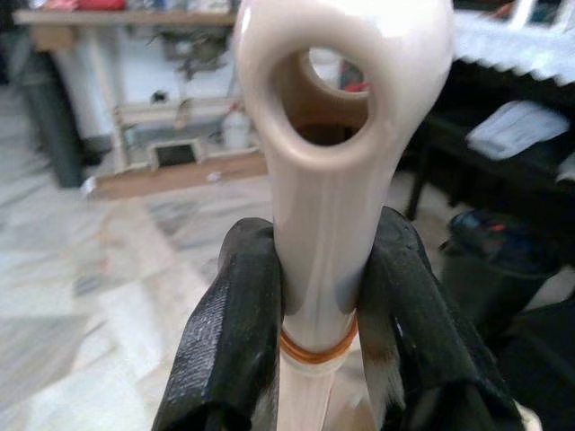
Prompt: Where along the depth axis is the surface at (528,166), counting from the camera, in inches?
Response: approximately 38.8 in

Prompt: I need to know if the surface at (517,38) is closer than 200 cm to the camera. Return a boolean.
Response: true

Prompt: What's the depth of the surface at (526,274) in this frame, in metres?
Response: approximately 0.888 m

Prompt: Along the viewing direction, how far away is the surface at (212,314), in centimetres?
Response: approximately 6.7 cm

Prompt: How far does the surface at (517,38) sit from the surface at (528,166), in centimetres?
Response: approximately 37.1 cm

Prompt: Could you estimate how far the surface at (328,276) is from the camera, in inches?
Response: approximately 3.0 in

